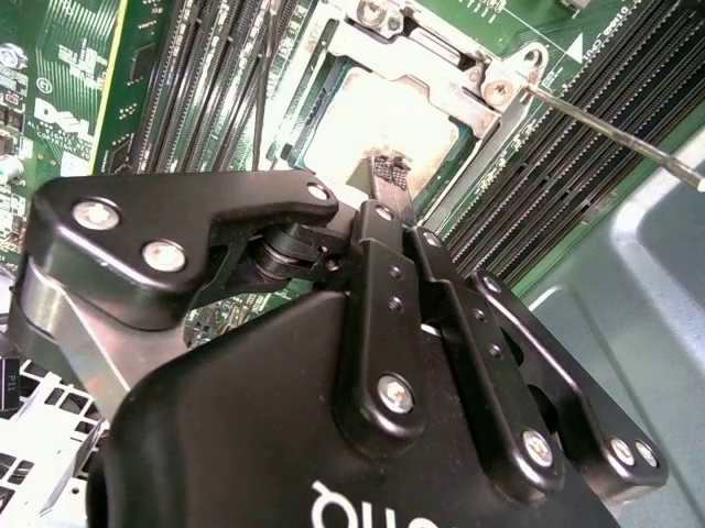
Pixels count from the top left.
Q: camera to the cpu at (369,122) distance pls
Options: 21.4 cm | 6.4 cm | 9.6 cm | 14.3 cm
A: 14.3 cm
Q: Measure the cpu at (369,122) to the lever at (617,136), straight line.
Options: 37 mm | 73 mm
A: 73 mm
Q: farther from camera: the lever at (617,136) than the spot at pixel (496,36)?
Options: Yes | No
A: No
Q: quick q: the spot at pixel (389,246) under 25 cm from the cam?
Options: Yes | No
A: Yes
